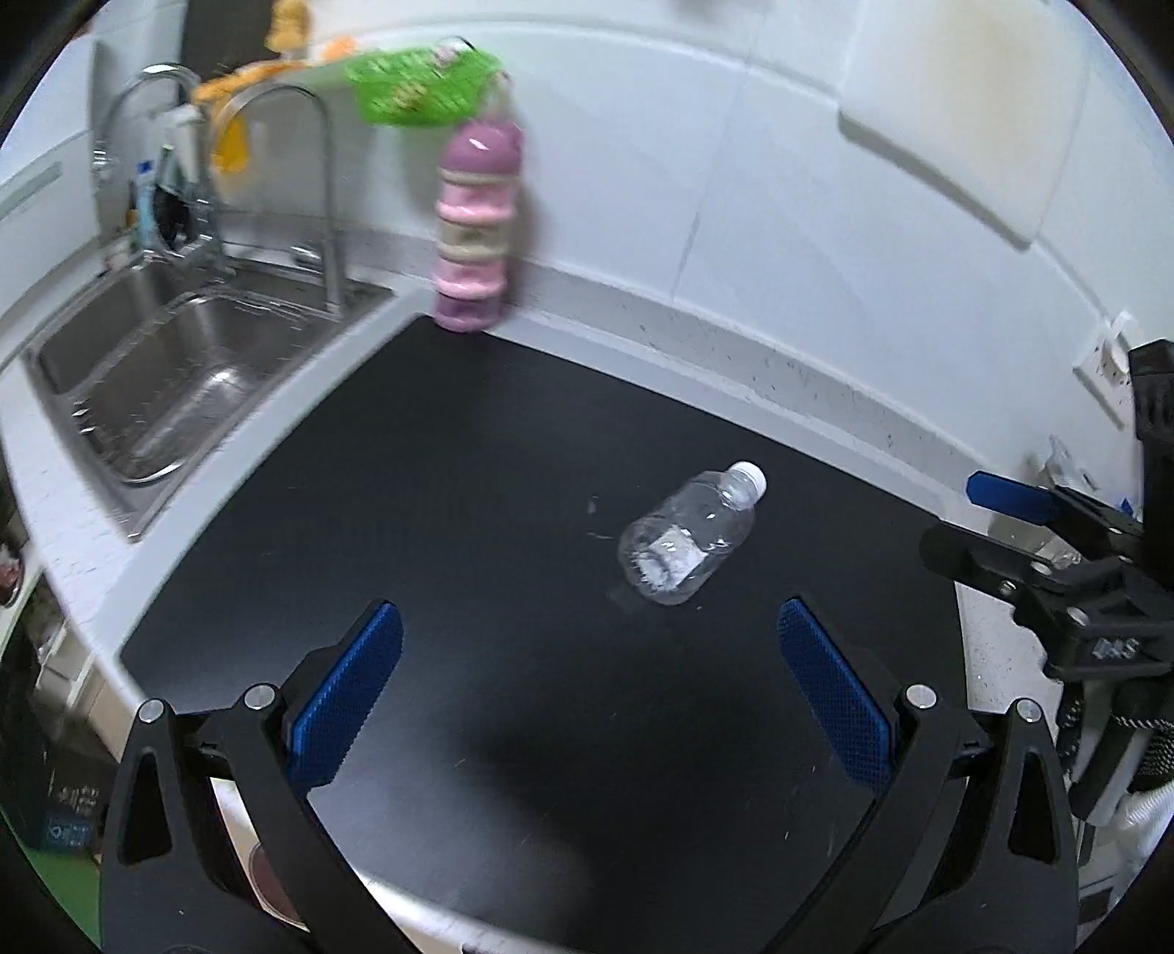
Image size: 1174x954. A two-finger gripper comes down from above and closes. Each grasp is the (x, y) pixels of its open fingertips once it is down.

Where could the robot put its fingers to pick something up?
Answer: [[669, 489], [746, 558]]

